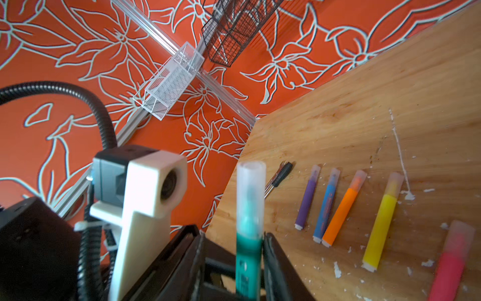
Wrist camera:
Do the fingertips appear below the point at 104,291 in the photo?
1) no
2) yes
1) no
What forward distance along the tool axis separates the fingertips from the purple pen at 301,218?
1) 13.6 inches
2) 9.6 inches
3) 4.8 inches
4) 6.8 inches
4) 6.8 inches
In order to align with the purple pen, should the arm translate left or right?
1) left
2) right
2) right
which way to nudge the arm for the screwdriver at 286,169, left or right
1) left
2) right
2) right
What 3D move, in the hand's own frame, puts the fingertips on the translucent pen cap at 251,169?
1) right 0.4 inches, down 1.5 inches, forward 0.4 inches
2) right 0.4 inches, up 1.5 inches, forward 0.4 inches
2) right 0.4 inches, up 1.5 inches, forward 0.4 inches
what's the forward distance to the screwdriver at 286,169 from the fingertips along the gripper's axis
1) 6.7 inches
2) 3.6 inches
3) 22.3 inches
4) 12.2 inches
4) 12.2 inches
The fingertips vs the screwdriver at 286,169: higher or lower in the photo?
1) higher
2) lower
2) lower
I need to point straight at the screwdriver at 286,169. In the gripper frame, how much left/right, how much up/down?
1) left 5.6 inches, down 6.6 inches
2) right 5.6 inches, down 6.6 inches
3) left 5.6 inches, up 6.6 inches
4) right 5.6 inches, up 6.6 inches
2) right 5.6 inches, down 6.6 inches
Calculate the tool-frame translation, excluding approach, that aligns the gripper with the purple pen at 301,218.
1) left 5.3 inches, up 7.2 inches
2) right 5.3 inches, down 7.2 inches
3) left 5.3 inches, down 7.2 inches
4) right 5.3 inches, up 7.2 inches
2) right 5.3 inches, down 7.2 inches
